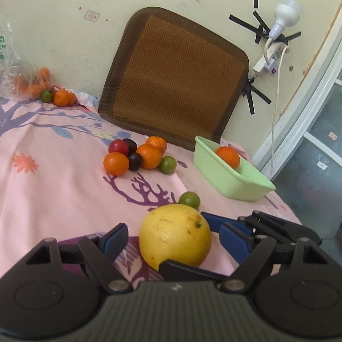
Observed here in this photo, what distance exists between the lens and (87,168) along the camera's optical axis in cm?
22.6

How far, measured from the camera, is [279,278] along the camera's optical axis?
53 mm

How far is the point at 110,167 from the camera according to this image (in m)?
0.232

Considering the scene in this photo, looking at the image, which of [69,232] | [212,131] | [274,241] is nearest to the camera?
[274,241]

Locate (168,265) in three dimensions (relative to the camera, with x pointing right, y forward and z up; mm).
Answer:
(-2, 128, -67)

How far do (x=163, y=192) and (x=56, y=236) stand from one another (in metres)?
0.159

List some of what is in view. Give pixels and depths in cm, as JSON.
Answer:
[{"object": "green basket", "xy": [227, 179], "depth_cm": 33.9}]

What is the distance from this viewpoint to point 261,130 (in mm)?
718

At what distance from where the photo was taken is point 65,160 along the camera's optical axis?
214 millimetres

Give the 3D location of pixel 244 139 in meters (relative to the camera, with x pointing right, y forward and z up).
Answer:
(0.282, 0.714, 0.124)

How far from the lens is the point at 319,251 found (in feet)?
0.215

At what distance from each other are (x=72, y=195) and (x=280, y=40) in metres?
0.675

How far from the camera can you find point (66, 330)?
0.107 feet

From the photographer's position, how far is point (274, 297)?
4.4cm

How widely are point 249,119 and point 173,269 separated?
662 millimetres

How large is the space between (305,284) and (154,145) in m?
0.315

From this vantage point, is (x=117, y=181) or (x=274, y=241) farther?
(x=117, y=181)

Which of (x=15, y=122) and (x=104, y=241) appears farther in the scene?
(x=15, y=122)
